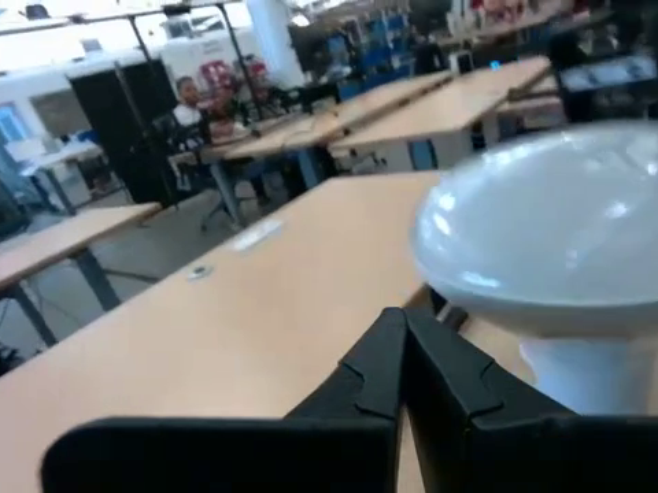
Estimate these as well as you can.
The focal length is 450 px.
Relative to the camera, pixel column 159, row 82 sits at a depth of one hundred forty-three inches.
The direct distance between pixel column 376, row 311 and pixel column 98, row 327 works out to twenty-six inches.
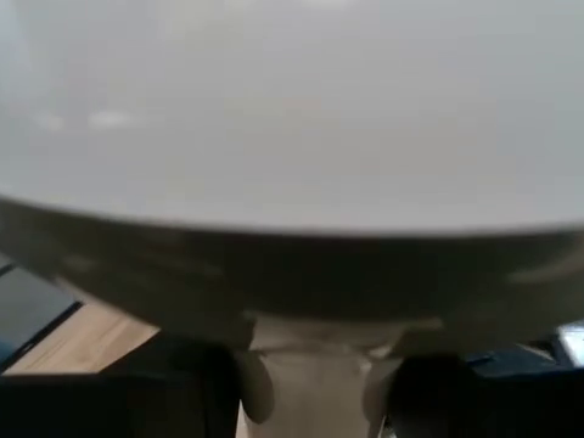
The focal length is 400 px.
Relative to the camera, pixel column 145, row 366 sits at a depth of two inches.
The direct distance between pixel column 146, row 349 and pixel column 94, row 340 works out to twenty-three inches.
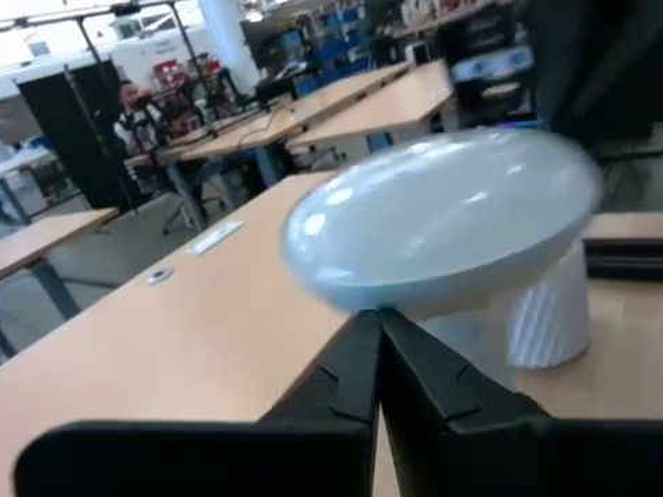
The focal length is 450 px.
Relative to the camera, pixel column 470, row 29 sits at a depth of nine inches.
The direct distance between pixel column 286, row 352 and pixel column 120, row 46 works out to one hundred seventy-nine inches.
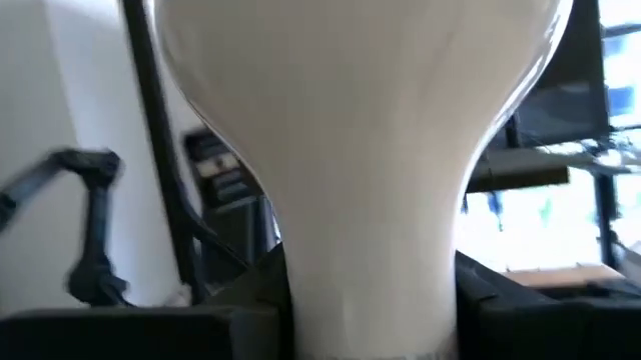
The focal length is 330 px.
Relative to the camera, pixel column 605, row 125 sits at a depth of ninety-nine inches.
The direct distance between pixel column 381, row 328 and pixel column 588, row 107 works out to one hundred twenty-eight inches.
